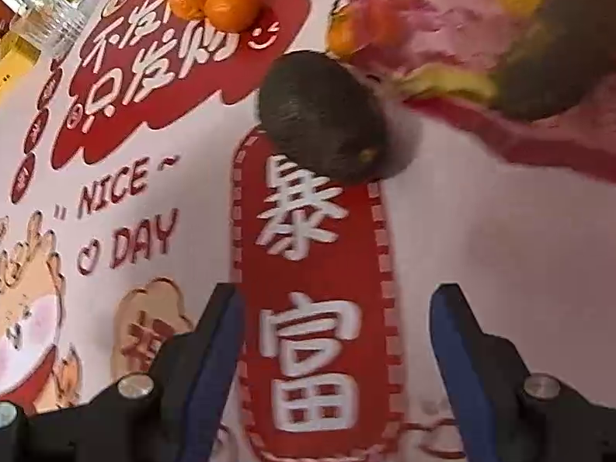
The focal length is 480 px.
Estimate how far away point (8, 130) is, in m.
0.57
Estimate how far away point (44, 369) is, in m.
0.31
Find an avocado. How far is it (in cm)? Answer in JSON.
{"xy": [315, 111], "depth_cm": 22.5}
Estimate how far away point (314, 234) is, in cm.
25.2
